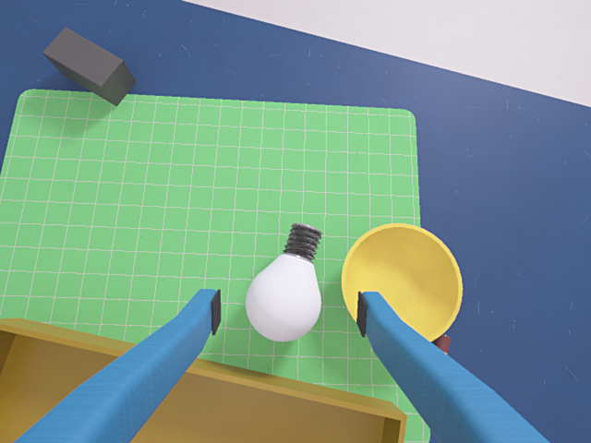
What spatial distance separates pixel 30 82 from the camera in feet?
1.07

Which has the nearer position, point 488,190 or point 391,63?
point 488,190

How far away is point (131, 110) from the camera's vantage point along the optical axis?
322 millimetres

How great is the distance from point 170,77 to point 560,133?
1.211ft

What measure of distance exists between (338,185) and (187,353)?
217 mm

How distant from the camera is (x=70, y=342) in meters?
0.24

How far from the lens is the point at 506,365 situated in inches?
11.32

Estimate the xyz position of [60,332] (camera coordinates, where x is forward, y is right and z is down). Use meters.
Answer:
(0.257, -0.168, 0.080)

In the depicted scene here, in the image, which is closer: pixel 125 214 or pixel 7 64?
pixel 125 214

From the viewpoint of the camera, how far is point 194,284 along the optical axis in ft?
0.95

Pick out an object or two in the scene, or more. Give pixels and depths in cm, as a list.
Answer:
- bulb (287, 289): 23.9 cm
- block (90, 66): 29.5 cm
- bowl (405, 276): 29.4 cm

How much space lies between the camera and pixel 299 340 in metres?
0.28

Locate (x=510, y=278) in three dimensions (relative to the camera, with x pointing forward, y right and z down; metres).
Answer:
(0.304, 0.182, 0.048)

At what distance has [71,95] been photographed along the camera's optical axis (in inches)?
12.70

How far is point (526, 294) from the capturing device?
30.1 centimetres

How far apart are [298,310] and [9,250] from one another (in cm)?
24.1

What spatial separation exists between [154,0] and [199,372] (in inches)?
13.58

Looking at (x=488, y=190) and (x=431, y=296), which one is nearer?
(x=431, y=296)
